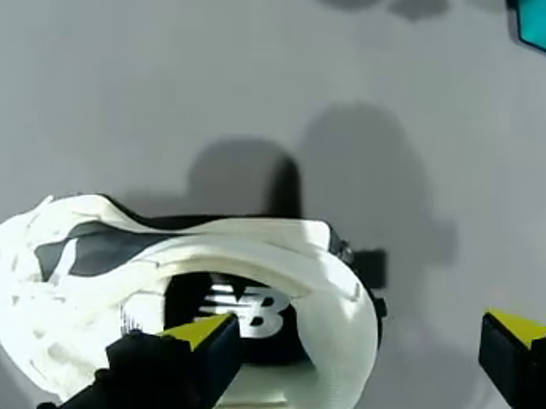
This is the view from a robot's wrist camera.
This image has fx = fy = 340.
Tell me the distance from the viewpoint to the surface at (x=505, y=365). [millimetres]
68mm.

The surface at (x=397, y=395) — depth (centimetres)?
21cm.

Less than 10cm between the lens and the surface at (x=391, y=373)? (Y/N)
N.

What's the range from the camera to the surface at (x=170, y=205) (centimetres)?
22cm.

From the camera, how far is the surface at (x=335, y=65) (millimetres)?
206mm.

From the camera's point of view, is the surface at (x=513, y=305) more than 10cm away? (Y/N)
Y.

